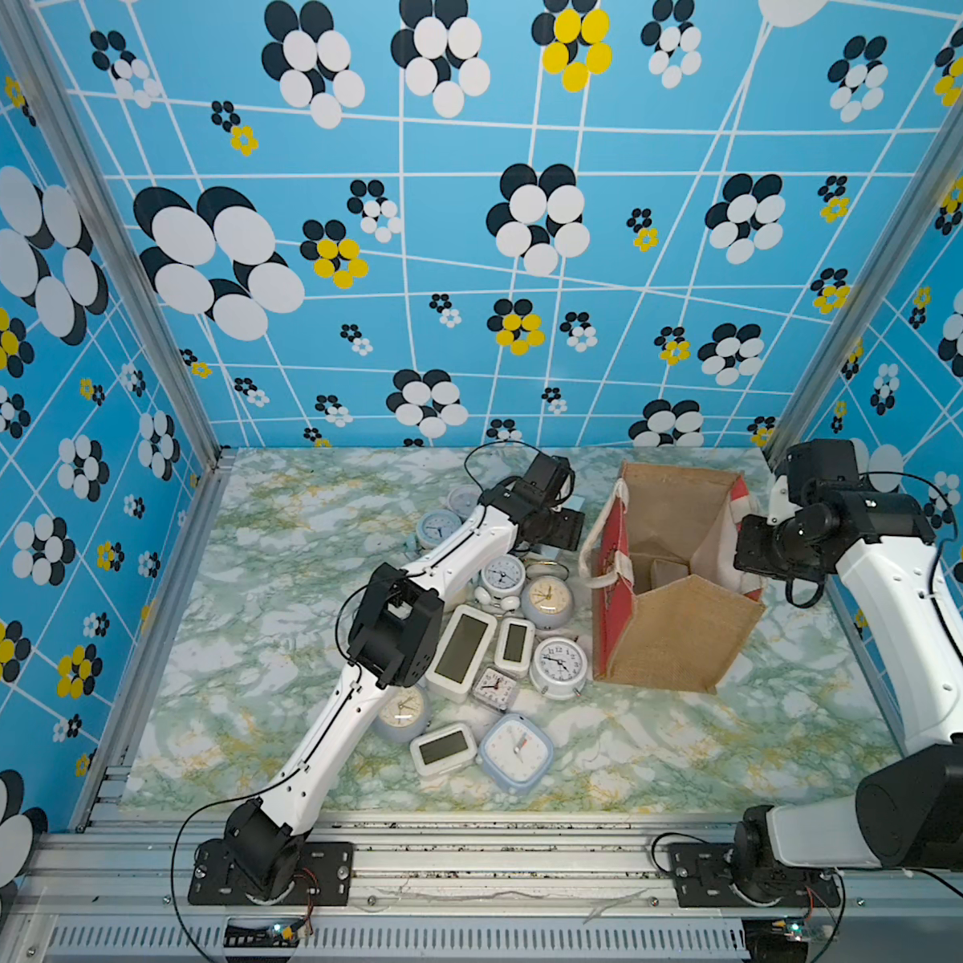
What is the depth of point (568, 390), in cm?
116.3
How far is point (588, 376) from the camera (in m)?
1.12
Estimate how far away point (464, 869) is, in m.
0.77
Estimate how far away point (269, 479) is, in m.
1.19
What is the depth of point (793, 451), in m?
0.65
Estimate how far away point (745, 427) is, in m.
1.22
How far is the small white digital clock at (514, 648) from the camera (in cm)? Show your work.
Opposite edges: (509, 677), (518, 618)
Physical size ≈ 9.4 cm
Apparent size = √((518 − 509)² + (677 − 618)²) = 60 px
Focal length ≈ 590 px
Distance = focal length × physical size / apparent size = 590 × 9.4 / 60 = 92.4 cm
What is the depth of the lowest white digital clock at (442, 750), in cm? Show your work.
Opposite edges: (409, 759), (476, 742)
Physical size ≈ 9.5 cm
Apparent size = √((476 − 409)² + (759 − 742)²) = 69 px
Distance = focal length × physical size / apparent size = 590 × 9.5 / 69 = 81.2 cm
